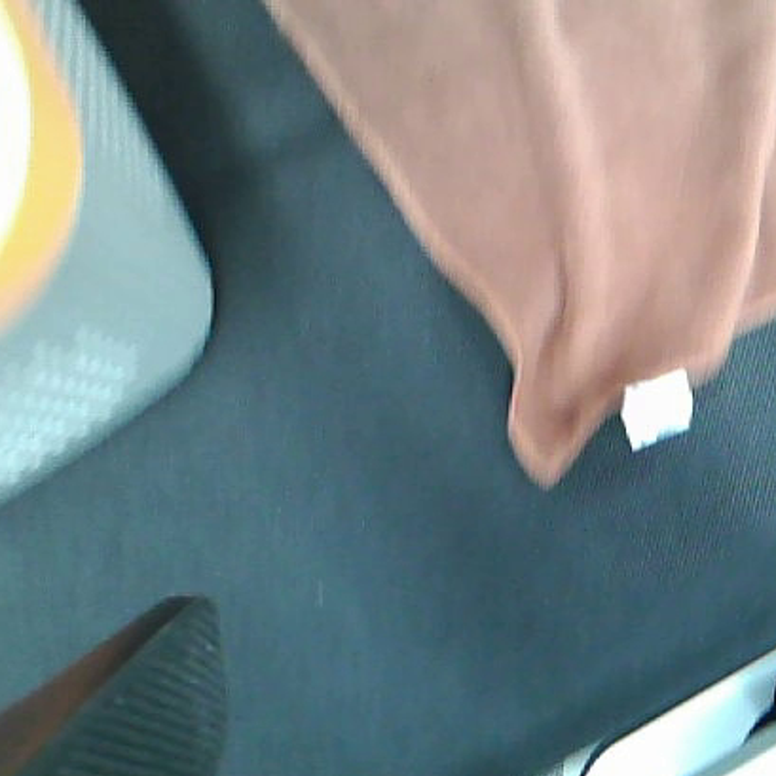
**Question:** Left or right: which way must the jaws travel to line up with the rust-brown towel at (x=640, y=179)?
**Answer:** Pretty sure it's right.

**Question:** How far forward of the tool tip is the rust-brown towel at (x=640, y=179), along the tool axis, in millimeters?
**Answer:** About 316 mm along the axis.

